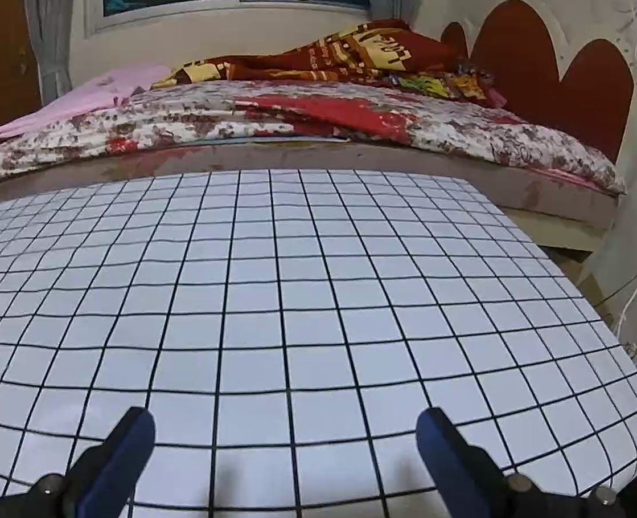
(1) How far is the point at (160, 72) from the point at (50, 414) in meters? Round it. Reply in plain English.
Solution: A string stretched from the point at (160, 72) to the point at (50, 414) would measure 1.5 m.
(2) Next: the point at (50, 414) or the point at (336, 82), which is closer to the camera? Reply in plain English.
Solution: In the depth comparison of the point at (50, 414) and the point at (336, 82), the closer one is the point at (50, 414).
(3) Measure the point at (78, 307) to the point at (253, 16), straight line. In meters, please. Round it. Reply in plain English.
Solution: The distance separating the point at (78, 307) and the point at (253, 16) is roughly 2.0 m.
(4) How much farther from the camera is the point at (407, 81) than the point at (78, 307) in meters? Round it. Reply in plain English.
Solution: The distance from the camera to the point at (407, 81) exceeds that to the point at (78, 307) by 1.0 m.
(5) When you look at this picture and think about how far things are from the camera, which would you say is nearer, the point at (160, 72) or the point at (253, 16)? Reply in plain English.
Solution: Of the point at (160, 72) and the point at (253, 16), nearest the camera position is the point at (160, 72).
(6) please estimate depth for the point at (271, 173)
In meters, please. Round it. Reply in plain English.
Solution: The distance from the camera to the point at (271, 173) is 0.5 m.
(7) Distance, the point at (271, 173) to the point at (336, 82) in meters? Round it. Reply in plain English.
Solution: The straight-line distance between the point at (271, 173) and the point at (336, 82) is 0.9 m.
